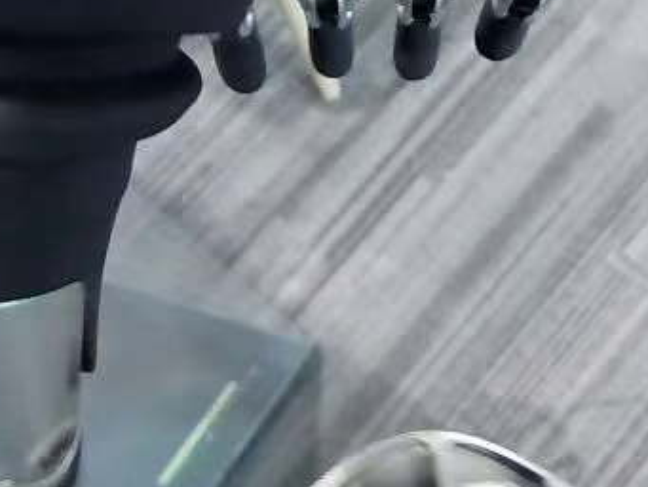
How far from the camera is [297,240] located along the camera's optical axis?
61.0cm

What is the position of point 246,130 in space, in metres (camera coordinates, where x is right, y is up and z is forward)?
(-0.088, 0.131, 0.657)

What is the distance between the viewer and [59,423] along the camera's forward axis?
11.8cm

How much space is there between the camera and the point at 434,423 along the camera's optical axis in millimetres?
538

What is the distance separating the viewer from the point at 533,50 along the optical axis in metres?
0.600

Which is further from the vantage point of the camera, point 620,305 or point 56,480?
point 620,305

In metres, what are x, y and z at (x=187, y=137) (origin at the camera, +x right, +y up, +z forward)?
(-0.159, 0.125, 0.672)

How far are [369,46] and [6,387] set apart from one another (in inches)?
24.04

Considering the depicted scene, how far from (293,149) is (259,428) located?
0.963ft

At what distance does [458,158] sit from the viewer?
1.939 feet

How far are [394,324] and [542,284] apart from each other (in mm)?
147

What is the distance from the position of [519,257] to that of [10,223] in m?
0.530

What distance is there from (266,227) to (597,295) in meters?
0.337

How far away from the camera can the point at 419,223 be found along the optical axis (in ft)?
1.918

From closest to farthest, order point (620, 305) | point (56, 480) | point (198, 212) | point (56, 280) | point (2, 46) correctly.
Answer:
point (2, 46), point (56, 280), point (56, 480), point (620, 305), point (198, 212)

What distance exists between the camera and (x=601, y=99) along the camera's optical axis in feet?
1.870

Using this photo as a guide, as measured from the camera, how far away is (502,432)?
20.55 inches

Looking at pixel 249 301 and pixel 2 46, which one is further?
pixel 249 301

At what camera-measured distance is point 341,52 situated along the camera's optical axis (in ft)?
0.484

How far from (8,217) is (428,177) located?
54.2 cm

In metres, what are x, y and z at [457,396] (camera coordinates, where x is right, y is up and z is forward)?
(0.125, -0.142, 0.538)

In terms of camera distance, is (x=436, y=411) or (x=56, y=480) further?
(x=436, y=411)

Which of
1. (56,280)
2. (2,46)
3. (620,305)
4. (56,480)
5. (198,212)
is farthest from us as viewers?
(198,212)
